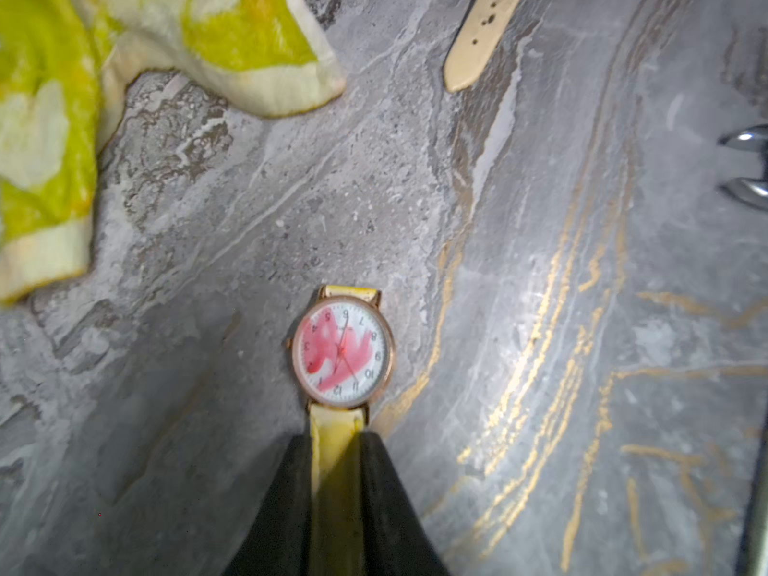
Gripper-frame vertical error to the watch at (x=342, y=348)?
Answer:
Up by 2.5 centimetres.
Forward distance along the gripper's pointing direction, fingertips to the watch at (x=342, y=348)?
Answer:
1.5 centimetres.
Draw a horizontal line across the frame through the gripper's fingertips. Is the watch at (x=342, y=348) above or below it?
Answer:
Above.
